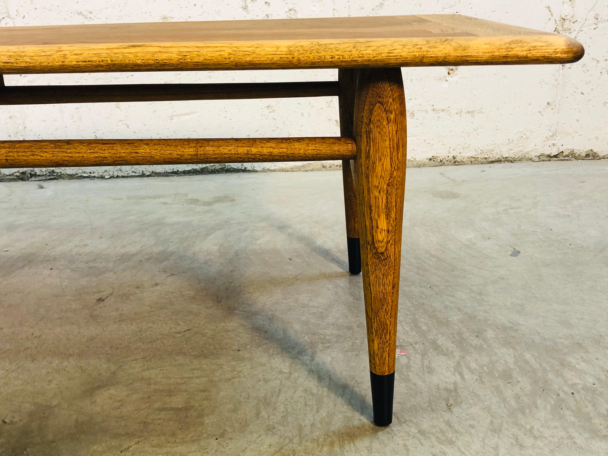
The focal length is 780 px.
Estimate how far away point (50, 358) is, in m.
0.94
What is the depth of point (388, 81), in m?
0.73
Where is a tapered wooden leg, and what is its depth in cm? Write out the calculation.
Pixel: (380, 219)
Edges: (380, 68), (383, 425)
Size in pixels = sqrt((383 - 380)^2 + (425 - 68)^2) = 357 px
True size ≈ 34.9 cm
Distance from the camera = focal length * true size / size in pixels = 780 * 34.9 / 357 = 76.3 cm
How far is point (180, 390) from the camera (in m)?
0.88
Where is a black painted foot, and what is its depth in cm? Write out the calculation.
Pixel: (382, 398)
Edges: (382, 375), (383, 427)
Size in pixels = sqrt((383 - 382)^2 + (427 - 375)^2) = 52 px
True size ≈ 5.4 cm
Distance from the camera = focal length * true size / size in pixels = 780 * 5.4 / 52 = 81.0 cm
